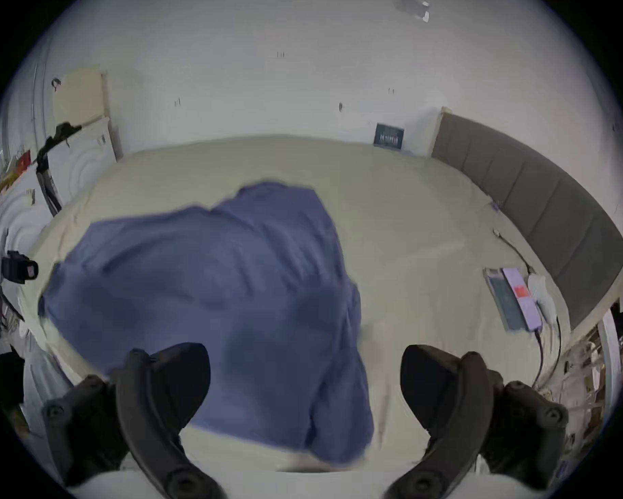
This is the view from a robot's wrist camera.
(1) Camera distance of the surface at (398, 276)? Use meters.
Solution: 0.282 m or so.
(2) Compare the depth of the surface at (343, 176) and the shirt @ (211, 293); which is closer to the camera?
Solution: Pretty sure it's the shirt @ (211, 293).
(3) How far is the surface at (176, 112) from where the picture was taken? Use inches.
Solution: Close to 31.7 in.
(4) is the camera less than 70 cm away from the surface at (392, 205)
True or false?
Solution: true
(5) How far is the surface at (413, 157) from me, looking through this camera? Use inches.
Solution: 34.1 in, roughly.
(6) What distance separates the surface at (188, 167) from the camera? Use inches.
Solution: The surface at (188, 167) sits about 23.9 in away.
